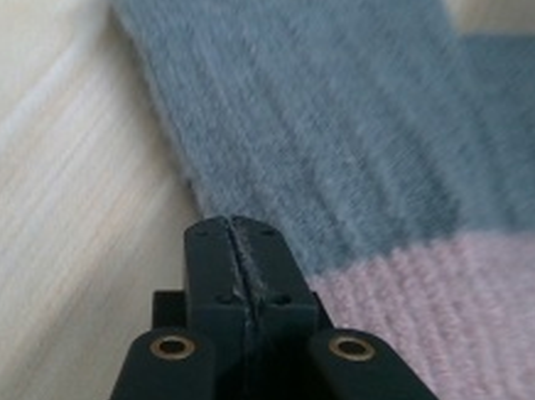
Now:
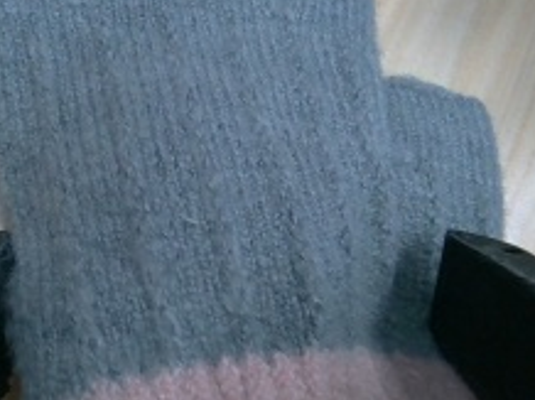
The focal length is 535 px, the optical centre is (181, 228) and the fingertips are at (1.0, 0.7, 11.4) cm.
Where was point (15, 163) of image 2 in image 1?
[198, 135]
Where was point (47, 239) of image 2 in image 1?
[239, 187]
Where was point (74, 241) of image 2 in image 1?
[266, 186]
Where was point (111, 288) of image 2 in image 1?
[303, 214]
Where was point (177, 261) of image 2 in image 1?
[345, 189]
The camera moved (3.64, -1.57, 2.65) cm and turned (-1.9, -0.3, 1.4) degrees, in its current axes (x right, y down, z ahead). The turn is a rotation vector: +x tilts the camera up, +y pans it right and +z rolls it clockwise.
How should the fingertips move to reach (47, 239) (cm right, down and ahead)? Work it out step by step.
Same point in image 1: (239, 187)
Lens distortion: small
Corrected for the turn = (239, 187) rotated by (1.9, 0.3, -1.4) degrees = (241, 168)
Parallax in x = 241 − 47 = 194 px
Pixels from centre = 241 − 181 = 60 px
Depth = (focal length × move right − pixels from centre × move ahead) ÷ parallax = (535 × 3.64 − 60 × 2.65) ÷ 194 = (1947.4 − 159) ÷ 194 = 1788.4 ÷ 194 = 9.2 cm
Right of the camera = (x − centre x) × depth ÷ focal length = (47 − 181) × 9.2 ÷ 535 = -2.3 cm
Down from the camera = (y − centre y) × depth ÷ focal length = (239 − 228) × 9.2 ÷ 535 = 0.2 cm
From the fingertips = (right, down, depth) − fingertips = (-2.3, 0.2, 9.2) − (1.0, 0.7, 11.4) = (-3.3, -0.5, -2.2) cm
Would the fingertips close on that exact spot? maybe
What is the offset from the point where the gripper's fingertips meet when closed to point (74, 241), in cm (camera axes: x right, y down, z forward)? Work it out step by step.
Same point in image 1: (266, 186)
Lens distortion: small
Corrected for the turn = (266, 186) rotated by (1.9, 0.3, -1.4) degrees = (268, 166)
Parallax in x = 268 − 74 = 194 px
Pixels from centre = 268 − 181 = 87 px
Depth = (focal length × move right − pixels from centre × move ahead) ÷ parallax = (535 × 3.64 − 87 × 2.65) ÷ 194 = (1947.4 − 230.55) ÷ 194 = 1716.85 ÷ 194 = 8.8 cm
Right of the camera = (x − centre x) × depth ÷ focal length = (74 − 181) × 8.8 ÷ 535 = -1.8 cm
Down from the camera = (y − centre y) × depth ÷ focal length = (241 − 228) × 8.8 ÷ 535 = 0.2 cm
From the fingertips = (right, down, depth) − fingertips = (-1.8, 0.2, 8.8) − (1.0, 0.7, 11.4) = (-2.8, -0.5, -2.6) cm
Would the fingertips close on that exact spot? maybe
